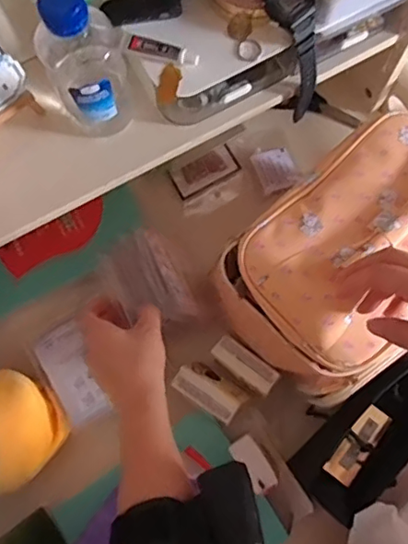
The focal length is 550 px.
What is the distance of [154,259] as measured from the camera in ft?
1.70

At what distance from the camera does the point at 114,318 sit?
1.656ft

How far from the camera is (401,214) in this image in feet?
1.45

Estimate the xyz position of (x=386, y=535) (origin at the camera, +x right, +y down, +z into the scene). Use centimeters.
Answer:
(14.4, 20.7, 42.6)

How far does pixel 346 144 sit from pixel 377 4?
0.12 m

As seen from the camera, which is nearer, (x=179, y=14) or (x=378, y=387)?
(x=179, y=14)

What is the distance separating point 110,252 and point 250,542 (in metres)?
0.29

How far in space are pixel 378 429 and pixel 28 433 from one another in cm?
32.9

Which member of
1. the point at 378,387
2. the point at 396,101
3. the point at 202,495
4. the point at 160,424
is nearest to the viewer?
the point at 202,495

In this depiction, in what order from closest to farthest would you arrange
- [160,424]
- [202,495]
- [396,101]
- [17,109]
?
[202,495]
[160,424]
[17,109]
[396,101]

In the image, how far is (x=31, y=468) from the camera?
51.8 cm

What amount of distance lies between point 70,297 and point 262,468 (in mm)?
264

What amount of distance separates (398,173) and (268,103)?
13.8cm

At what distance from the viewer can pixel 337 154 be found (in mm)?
478

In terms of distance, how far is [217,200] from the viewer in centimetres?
63.9

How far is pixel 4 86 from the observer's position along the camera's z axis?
1.526 feet

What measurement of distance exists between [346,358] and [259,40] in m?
0.28

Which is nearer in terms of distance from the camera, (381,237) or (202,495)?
(202,495)

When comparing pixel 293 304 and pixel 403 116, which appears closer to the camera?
pixel 293 304

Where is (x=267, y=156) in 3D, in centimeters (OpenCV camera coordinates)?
(7.5, -13.6, 64.6)

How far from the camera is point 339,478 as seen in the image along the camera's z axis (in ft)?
1.64

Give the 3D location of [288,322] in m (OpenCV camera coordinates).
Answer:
(0.070, 0.042, 0.451)

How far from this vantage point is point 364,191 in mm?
465
